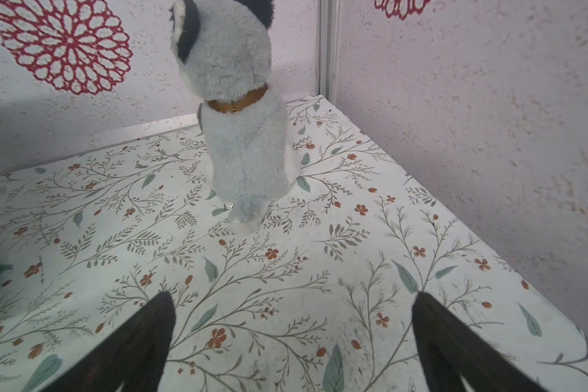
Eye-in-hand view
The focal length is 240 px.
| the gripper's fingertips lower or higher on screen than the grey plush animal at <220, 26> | lower |
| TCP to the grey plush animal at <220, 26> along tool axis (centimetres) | 22 |
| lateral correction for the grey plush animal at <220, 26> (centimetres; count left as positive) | 8 |
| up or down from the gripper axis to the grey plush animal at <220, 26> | up |
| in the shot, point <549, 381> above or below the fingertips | below |
